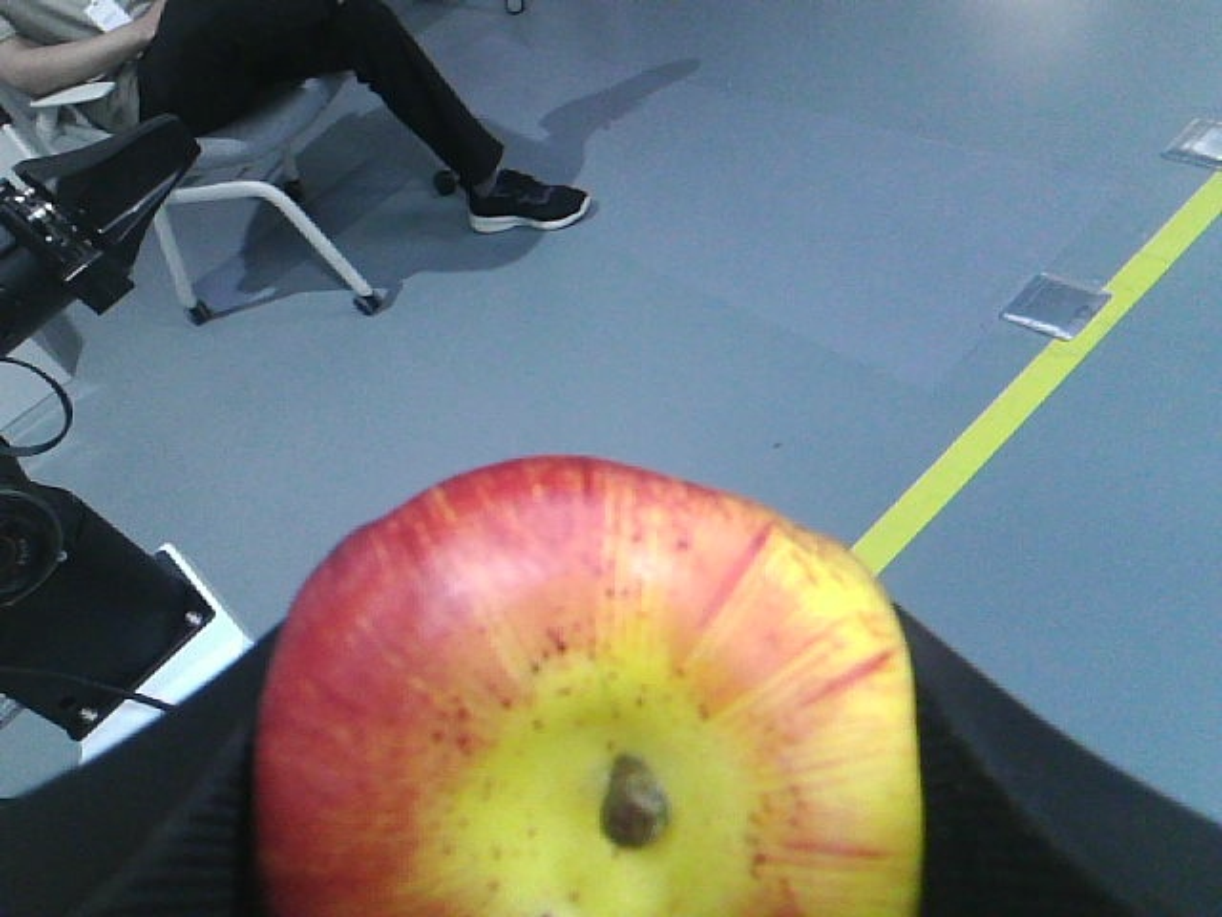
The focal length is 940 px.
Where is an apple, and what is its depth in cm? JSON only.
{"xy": [579, 686], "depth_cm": 9.0}
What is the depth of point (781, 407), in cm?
155.6
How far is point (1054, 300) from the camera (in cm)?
152.4
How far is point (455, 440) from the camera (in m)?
1.765
